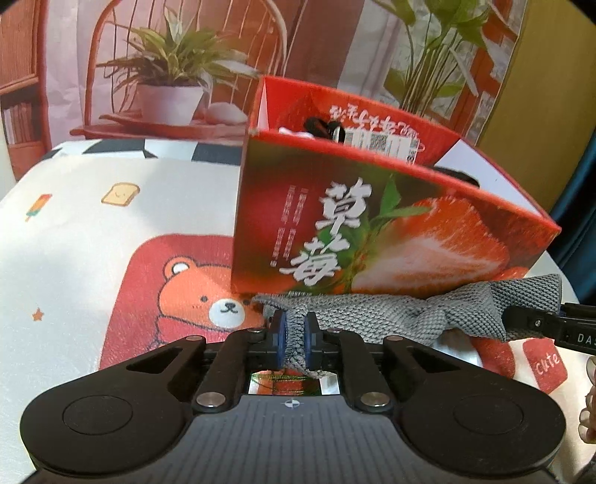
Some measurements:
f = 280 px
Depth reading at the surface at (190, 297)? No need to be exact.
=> roughly 202 mm
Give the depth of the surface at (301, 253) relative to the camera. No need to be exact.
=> roughly 184 mm
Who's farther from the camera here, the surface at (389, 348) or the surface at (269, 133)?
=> the surface at (269, 133)
